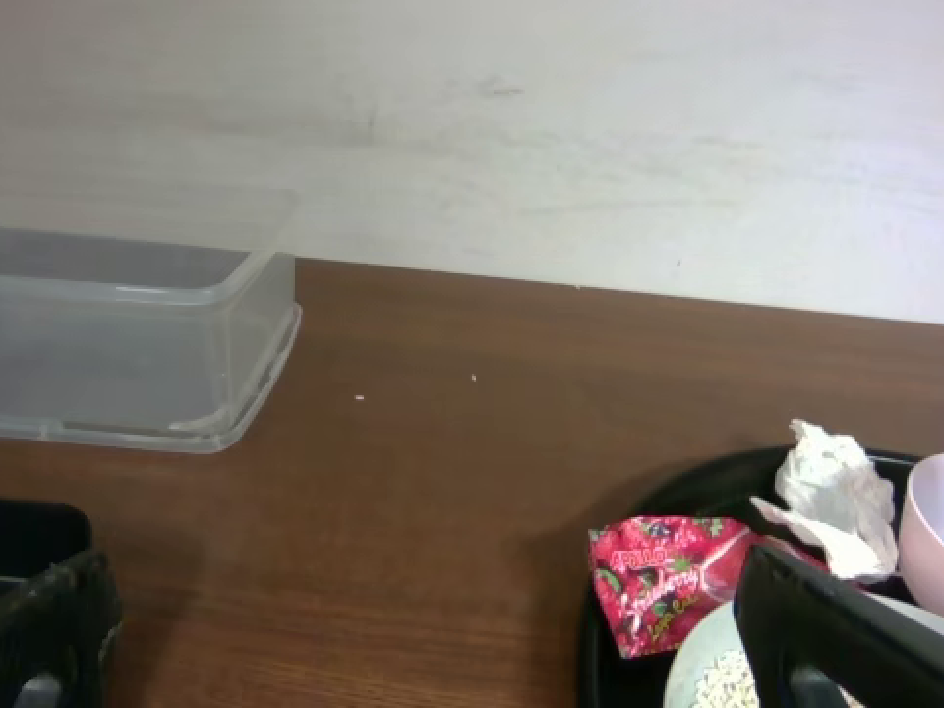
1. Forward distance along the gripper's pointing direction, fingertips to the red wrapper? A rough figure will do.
Along the tool axis, the red wrapper sits beyond the tool tip by 0.16 m.
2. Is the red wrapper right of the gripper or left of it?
For alignment with the red wrapper, the direction of travel is right.
